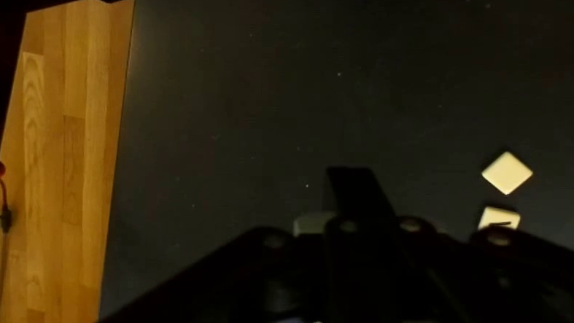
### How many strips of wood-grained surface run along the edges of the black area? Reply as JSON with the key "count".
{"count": 1}

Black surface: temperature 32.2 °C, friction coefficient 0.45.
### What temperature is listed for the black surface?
32.2 °C

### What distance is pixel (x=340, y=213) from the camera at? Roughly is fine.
14 centimetres.

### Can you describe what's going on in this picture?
A dark gripper reaches in from the bottom over a plain black surface. A few small pale pieces lie on the surface, and a strip of warm-toned wood runs down the left side. The picture is quite dark and the gripper is blurry.

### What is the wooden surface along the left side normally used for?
It looks like wooden flooring, which is normally used for walking and standing on.

